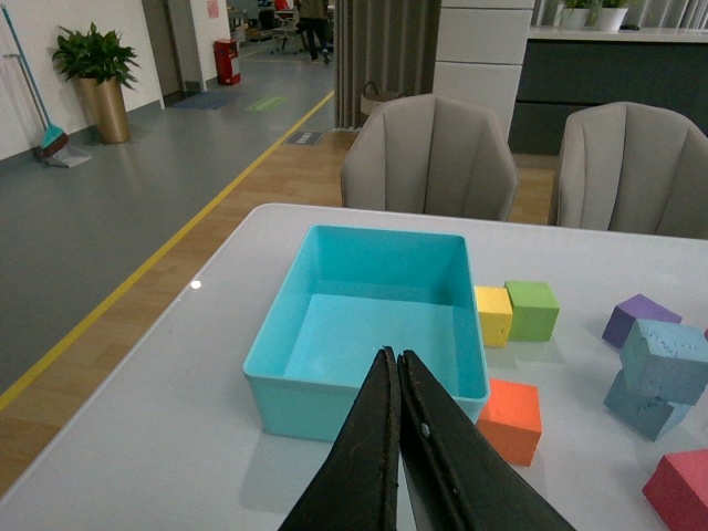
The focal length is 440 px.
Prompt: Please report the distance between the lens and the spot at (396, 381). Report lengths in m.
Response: 0.085

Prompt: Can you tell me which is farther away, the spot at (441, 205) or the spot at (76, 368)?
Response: spot at (76, 368)

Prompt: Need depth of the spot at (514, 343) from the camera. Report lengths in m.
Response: 0.609

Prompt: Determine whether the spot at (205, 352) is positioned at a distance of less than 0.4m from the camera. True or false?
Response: false

